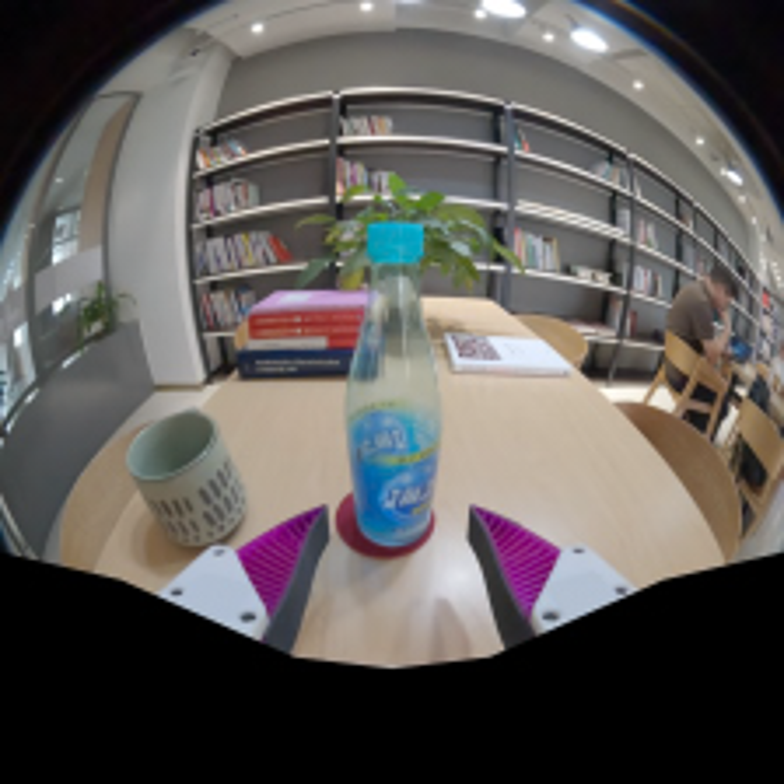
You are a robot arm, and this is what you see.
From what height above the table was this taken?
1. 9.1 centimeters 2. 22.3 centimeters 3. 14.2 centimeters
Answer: 2.
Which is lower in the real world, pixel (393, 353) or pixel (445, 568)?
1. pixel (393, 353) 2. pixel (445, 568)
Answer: 2.
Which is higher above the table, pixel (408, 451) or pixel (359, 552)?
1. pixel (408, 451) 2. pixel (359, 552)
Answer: 1.
